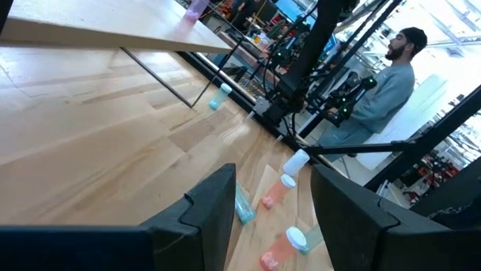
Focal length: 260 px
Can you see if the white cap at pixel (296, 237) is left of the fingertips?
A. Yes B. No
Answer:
B. No
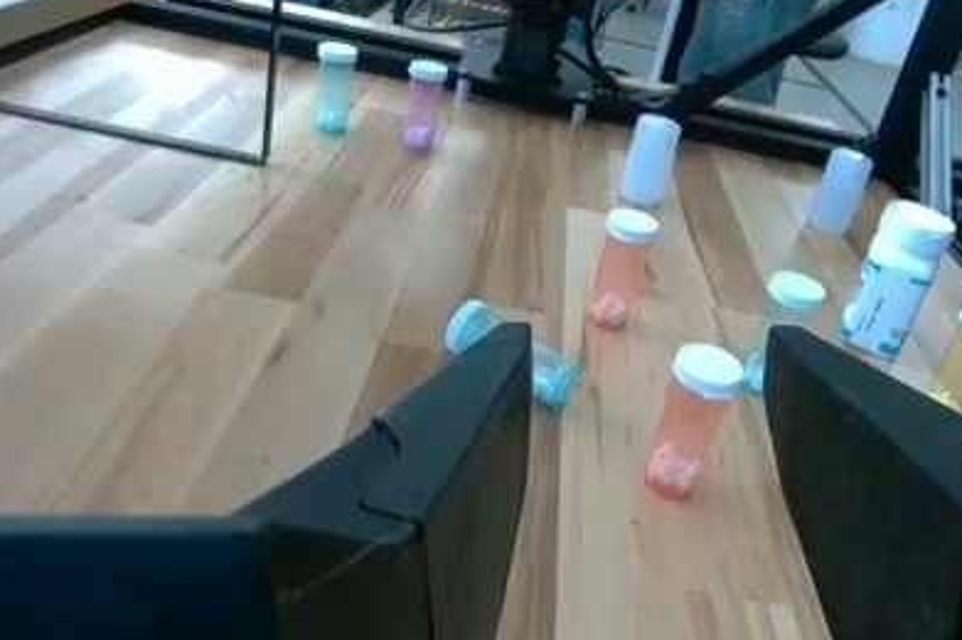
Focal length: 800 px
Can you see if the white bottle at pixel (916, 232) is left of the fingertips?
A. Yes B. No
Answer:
B. No
